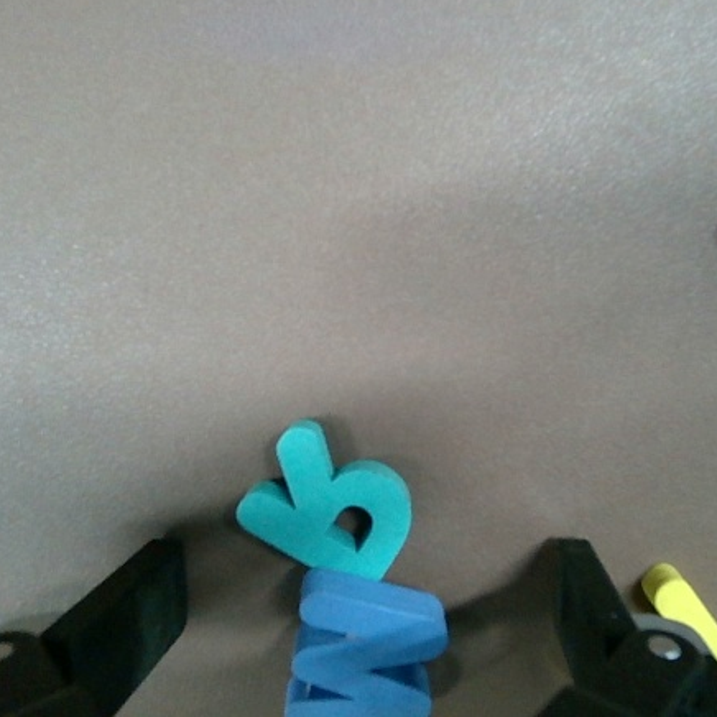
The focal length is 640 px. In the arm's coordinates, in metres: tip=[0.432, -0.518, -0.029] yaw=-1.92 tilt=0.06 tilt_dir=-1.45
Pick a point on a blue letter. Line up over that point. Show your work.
Blue letter: pixel (364, 645)
Where the gripper would land: (369, 570)
Offset right in the image ≈ -0.001 m
Offset up in the image ≈ 0.000 m
Image right, in the arm's axes = (cos(yaw), sin(yaw)) = (cos(-1.92), sin(-1.92)) = (-0.342, -0.940)
Image up, in the arm's axes = (-sin(yaw), cos(yaw)) = (0.940, -0.342)
Move = offset right × image right + offset up × image up = -0.001 × (-0.342, -0.940) + 0.000 × (0.940, -0.342) = (0.000, 0.001) m
Target = tip + move = (0.432, -0.518) + (0.000, 0.001) = (0.432, -0.517) m
Distance to move = √(0.000² + 0.001²) = 0.001 m
Lined up before moving (within 0.02 m)? 0.001 < 0.02, so yes
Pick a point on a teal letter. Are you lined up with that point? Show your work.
Teal letter: pixel (328, 502)
Where the gripper would land: (369, 570)
Offset right in the image ≈ -0.007 m
Offset up in the image ≈ 0.029 m
Image right, in the arm's axes = (cos(yaw), sin(yaw)) = (cos(-1.92), sin(-1.92)) = (-0.342, -0.940)
Image up, in the arm's axes = (-sin(yaw), cos(yaw)) = (0.940, -0.342)
Move = offset right × image right + offset up × image up = -0.007 × (-0.342, -0.940) + 0.029 × (0.940, -0.342) = (0.030, -0.003) m
Target = tip + move = (0.432, -0.518) + (0.030, -0.003) = (0.462, -0.521) m
Distance to move = √(0.030² + (-0.003)²) = 0.030 m
Lined up (within 0.02 m)? 0.030 ≥ 0.02, so no
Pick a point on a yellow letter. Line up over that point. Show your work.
Yellow letter: pixel (694, 615)
Where the gripper would land: (369, 570)
Offset right in the image ≈ 0.071 m
Offset up in the image ≈ 0.001 m
Image right, in the arm's axes = (cos(yaw), sin(yaw)) = (cos(-1.92), sin(-1.92)) = (-0.342, -0.940)
Image up, in the arm's axes = (-sin(yaw), cos(yaw)) = (0.940, -0.342)
Move = offset right × image right + offset up × image up = 0.071 × (-0.342, -0.940) + 0.001 × (0.940, -0.342) = (-0.023, -0.067) m
Target = tip + move = (0.432, -0.518) + (-0.023, -0.067) = (0.409, -0.585) m
Distance to move = √((-0.023)² + (-0.067)²) = 0.071 m
Lined up before moving (within 0.02 m)? 0.071 ≥ 0.02, so no
